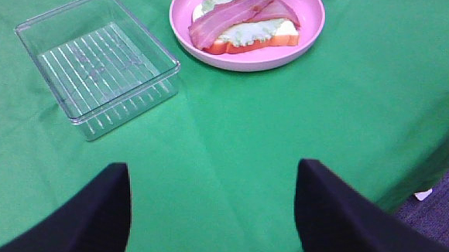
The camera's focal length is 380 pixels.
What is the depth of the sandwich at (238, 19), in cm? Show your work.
Actual span ~ 14.4 cm
Endpoints: (190, 26), (294, 12)
Span in pixels = sqrt((294 - 190)**2 + (26 - 12)**2) = 105 px
Distance from the camera = focal length * actual span / span in pixels = 380 * 14.4 / 105 = 52.1 cm
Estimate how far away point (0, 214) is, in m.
0.377
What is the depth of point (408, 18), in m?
0.549
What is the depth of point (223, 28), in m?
0.502
